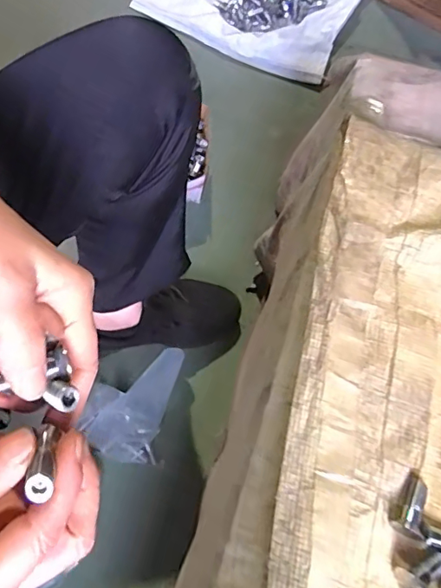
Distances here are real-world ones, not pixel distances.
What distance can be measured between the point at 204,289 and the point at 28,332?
0.504 metres

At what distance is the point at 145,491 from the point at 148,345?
0.180 metres

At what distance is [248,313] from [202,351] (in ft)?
0.302

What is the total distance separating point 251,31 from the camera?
93.2cm

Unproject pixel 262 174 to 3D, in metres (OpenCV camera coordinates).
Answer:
(0.062, -0.202, 0.835)

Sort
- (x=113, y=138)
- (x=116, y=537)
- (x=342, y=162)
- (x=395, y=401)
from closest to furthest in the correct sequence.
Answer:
(x=113, y=138)
(x=395, y=401)
(x=342, y=162)
(x=116, y=537)

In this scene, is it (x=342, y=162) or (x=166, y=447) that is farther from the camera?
(x=166, y=447)

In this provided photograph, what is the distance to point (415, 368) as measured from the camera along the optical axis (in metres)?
0.416

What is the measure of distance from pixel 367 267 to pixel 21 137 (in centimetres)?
29.5

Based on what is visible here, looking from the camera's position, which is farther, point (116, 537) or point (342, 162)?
point (116, 537)

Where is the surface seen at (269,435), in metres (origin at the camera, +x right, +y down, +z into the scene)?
(0.030, 0.103, 0.408)

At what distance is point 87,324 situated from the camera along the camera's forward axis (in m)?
0.239

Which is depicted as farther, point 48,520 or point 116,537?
point 116,537

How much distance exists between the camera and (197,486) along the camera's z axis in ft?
2.183

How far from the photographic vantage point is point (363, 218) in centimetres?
44.3

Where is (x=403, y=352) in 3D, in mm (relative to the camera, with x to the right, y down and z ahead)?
(128, 40, 413)

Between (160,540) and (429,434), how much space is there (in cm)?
37.4

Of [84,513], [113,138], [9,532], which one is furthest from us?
[113,138]

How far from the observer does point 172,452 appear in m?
0.676

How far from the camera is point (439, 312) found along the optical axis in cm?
44.9

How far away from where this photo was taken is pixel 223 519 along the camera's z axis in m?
0.594

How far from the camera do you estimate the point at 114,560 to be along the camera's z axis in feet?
2.045

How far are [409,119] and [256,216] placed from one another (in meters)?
0.335
